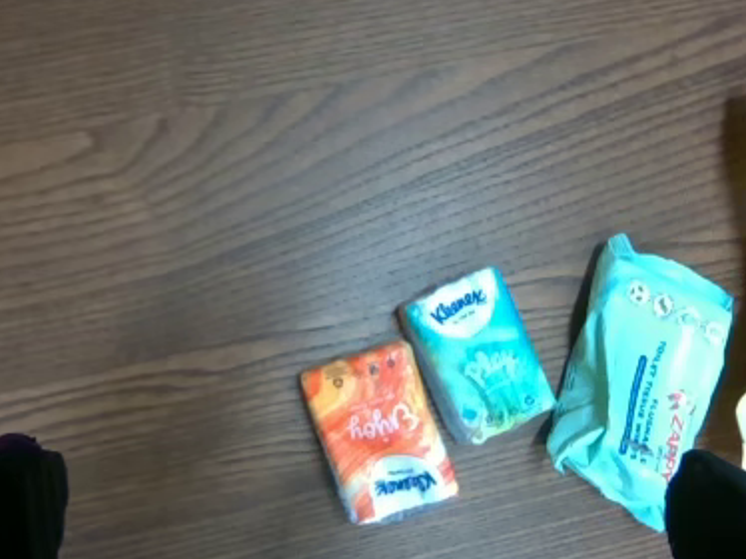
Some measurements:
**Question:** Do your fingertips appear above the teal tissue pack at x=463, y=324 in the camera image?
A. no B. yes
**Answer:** A

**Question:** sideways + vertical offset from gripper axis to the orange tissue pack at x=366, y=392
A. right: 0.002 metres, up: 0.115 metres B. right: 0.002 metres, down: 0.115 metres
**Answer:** B

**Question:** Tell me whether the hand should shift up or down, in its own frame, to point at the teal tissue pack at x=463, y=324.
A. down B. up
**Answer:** A

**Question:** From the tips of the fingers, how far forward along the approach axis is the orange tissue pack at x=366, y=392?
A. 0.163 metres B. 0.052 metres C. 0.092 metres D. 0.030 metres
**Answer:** A

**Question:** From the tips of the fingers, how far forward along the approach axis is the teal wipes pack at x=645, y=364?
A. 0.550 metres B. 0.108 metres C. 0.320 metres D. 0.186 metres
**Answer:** D

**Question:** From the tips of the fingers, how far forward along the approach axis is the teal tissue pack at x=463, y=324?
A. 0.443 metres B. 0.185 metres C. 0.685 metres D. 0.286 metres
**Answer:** B

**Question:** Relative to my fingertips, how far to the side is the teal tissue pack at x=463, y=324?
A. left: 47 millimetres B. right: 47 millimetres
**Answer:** B

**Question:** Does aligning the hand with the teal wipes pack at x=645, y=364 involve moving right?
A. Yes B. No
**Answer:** A

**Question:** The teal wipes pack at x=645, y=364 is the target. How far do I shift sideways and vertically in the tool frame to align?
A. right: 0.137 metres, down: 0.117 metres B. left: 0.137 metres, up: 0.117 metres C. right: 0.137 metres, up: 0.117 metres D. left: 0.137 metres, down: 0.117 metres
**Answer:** A

